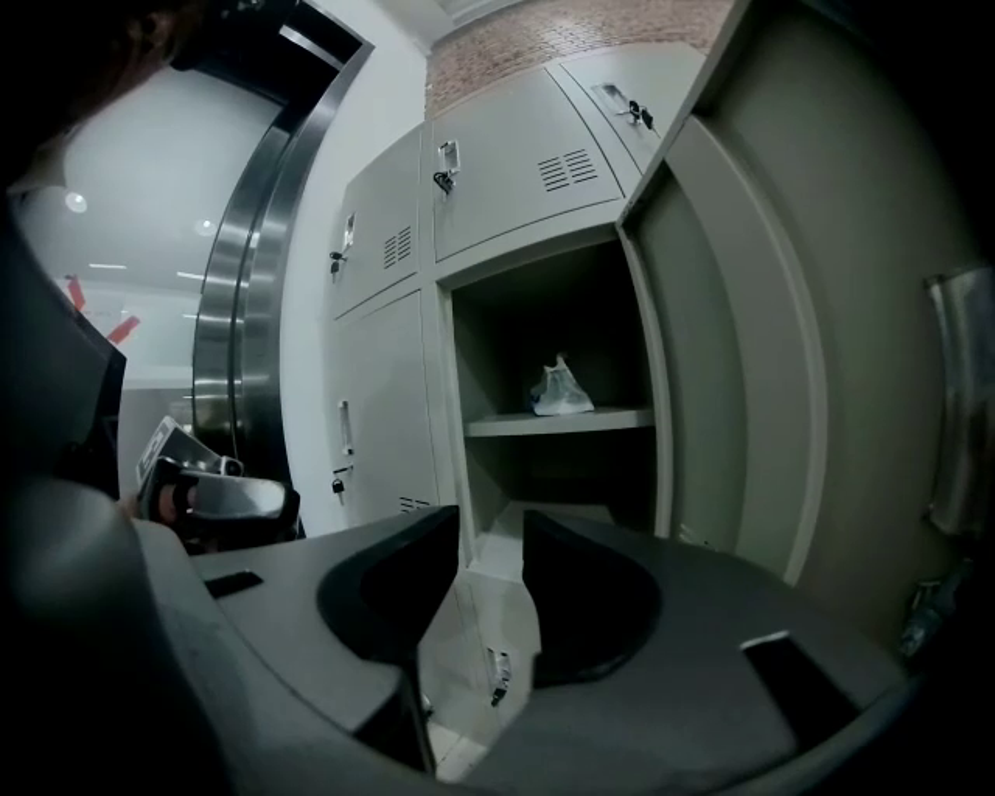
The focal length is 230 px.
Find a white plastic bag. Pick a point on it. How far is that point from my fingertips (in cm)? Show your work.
Where the fingertips would meet: pixel (480, 506), depth: about 10.7 cm
White plastic bag: pixel (557, 394), depth: about 35.7 cm
Forward = object depth - fingertip depth = 35.7 - 10.7 = 25.0 cm
Right of the fingertips: about 10.3 cm
Down from the fingertips: about -5.7 cm
Distance = sqrt(forward^2 + right^2 + down^2) = sqrt(25.0^2 + 10.3^2 + (-5.7)^2) = 27.6 cm
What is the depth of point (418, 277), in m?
0.33
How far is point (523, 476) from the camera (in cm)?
63.1
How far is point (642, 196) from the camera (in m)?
0.16
